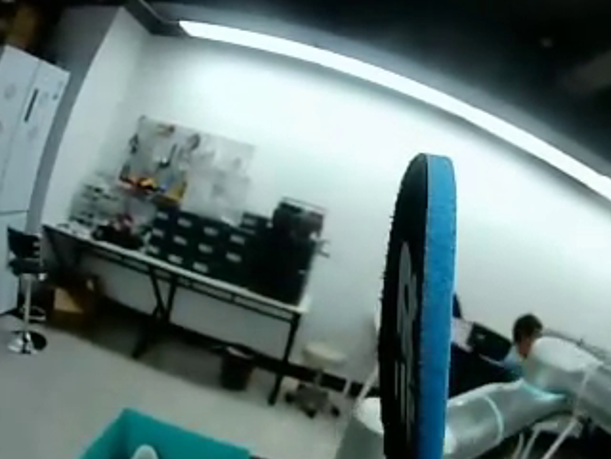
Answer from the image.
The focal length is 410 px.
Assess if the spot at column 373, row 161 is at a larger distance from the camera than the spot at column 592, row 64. Yes.
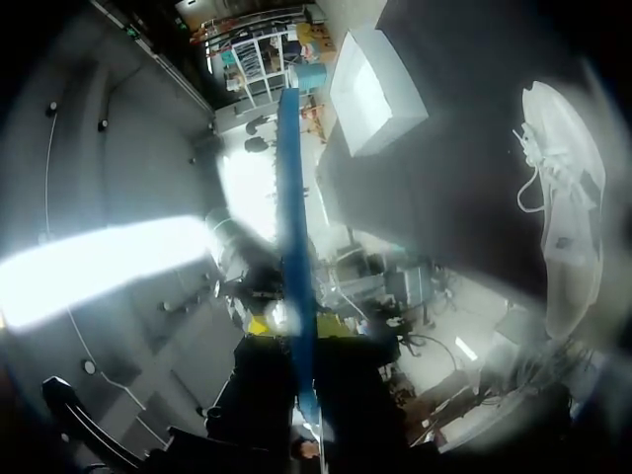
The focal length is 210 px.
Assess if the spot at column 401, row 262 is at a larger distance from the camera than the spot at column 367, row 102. Yes.
